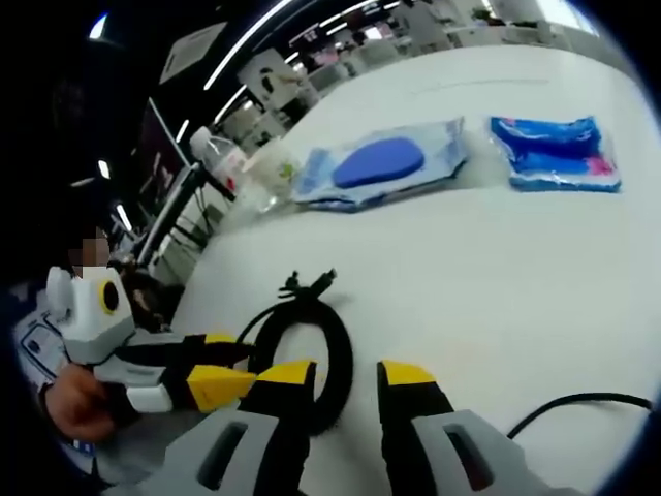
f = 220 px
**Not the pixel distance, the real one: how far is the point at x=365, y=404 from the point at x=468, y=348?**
Somewhere around 6.8 cm.

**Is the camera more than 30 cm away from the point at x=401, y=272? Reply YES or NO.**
NO

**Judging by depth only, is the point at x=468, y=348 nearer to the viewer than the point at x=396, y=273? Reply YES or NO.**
YES

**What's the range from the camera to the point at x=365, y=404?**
Somewhere near 10.9 cm.

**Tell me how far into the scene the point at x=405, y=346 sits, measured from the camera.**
It's 11.8 cm away.

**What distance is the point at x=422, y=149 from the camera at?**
Somewhere near 18.8 cm.

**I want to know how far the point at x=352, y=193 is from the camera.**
Estimated at 21.8 cm.

